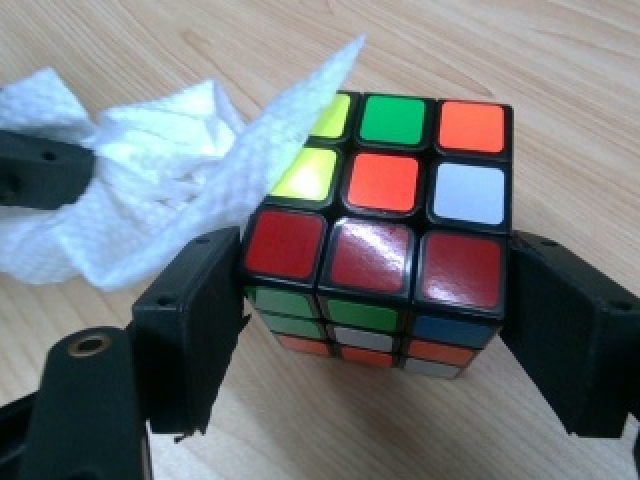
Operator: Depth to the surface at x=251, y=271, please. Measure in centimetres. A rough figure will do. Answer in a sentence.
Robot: Measured from the camera, the surface at x=251, y=271 is 8 centimeters away.
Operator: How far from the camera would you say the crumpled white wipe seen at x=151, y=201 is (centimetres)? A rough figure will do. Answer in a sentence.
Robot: The distance between the camera and the crumpled white wipe seen at x=151, y=201 comes out to 13 centimeters.
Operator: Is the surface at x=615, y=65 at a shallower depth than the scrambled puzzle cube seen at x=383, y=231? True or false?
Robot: false
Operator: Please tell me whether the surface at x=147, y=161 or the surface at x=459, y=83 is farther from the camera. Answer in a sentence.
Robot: Of the surface at x=147, y=161 and the surface at x=459, y=83, the camera is farther from the surface at x=459, y=83.
